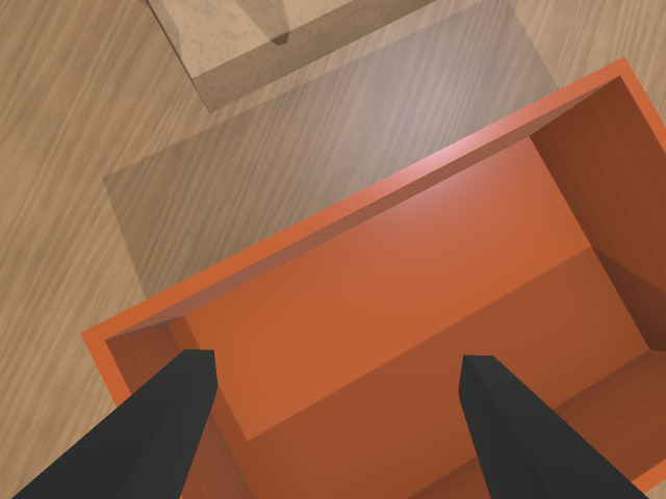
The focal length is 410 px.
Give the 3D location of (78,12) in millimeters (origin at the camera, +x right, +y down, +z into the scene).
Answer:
(-169, -157, 272)

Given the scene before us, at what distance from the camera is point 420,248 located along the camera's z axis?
272 millimetres

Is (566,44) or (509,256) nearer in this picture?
(509,256)

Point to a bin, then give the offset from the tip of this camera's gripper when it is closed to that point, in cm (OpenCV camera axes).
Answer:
(427, 295), offset (6.1, 0.5, 18.3)

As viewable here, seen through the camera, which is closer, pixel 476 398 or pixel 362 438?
pixel 476 398

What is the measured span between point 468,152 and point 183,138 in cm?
18.1

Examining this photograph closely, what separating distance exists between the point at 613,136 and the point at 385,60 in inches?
5.89

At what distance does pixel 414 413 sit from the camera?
10.27 inches

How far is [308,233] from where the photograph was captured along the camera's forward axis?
184 mm

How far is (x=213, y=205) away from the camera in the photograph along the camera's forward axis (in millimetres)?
267

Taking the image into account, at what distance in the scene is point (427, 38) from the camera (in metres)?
0.29

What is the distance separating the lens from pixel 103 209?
0.856 feet

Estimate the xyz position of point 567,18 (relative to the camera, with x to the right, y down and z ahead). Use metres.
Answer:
(0.172, -0.170, 0.300)

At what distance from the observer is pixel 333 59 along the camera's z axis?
0.928 feet

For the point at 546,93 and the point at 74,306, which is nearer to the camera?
the point at 74,306

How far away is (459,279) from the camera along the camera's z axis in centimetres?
27.2

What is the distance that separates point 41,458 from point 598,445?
317 millimetres

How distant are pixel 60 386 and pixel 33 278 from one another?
6.9 cm
